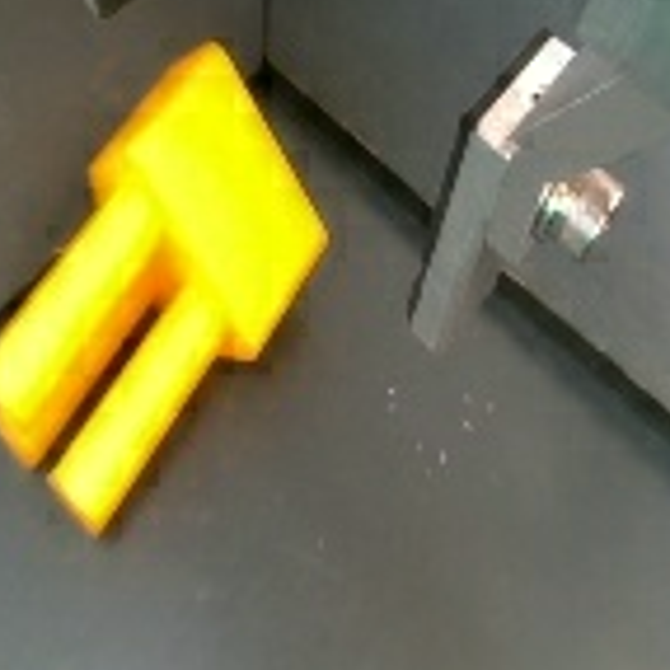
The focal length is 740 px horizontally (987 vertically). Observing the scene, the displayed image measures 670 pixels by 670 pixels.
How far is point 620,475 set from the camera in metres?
0.249

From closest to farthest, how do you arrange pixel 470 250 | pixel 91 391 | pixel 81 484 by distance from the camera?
pixel 470 250 < pixel 81 484 < pixel 91 391

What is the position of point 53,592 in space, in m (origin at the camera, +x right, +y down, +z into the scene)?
(-0.082, 0.057, 0.210)

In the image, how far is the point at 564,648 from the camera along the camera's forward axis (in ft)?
0.733

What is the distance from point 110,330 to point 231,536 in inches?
2.35

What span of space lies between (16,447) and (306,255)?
4.05 inches

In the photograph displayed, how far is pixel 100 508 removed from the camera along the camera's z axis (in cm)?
19.9

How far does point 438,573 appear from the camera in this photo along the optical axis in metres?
0.228

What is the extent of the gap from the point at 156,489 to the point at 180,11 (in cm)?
13.7

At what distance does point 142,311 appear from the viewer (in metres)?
0.233

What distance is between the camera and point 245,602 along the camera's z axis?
217 millimetres

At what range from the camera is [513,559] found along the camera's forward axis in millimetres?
232

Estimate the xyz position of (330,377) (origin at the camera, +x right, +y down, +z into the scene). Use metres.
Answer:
(-0.002, 0.010, 0.251)

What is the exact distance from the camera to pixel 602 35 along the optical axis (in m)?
0.099

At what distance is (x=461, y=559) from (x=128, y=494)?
0.334ft

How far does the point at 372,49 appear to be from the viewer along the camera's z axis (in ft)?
0.922

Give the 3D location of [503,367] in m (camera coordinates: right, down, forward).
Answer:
(0.056, 0.008, 0.261)

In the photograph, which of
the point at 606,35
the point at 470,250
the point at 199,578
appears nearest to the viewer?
the point at 606,35

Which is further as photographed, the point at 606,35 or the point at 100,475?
the point at 100,475

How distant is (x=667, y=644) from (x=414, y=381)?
90mm

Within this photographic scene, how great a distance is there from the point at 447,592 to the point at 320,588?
3.7 cm

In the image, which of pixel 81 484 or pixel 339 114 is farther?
pixel 339 114

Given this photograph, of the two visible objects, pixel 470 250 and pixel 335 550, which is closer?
pixel 470 250
